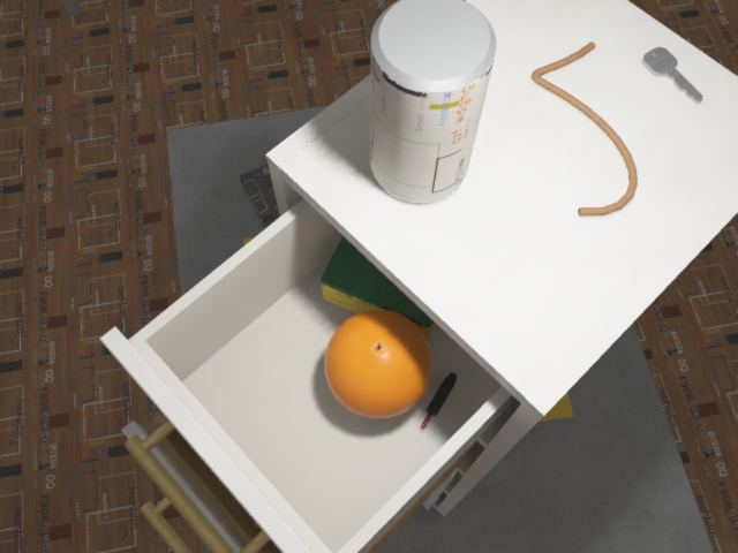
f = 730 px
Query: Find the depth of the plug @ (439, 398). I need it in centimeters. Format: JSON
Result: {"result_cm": 56.3}
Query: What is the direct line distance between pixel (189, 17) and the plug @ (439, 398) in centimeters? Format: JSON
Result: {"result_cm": 231.7}
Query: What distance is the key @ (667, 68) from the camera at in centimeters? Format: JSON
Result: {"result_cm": 51.8}
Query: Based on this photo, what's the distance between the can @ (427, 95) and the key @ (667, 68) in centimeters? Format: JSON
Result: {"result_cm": 24.0}
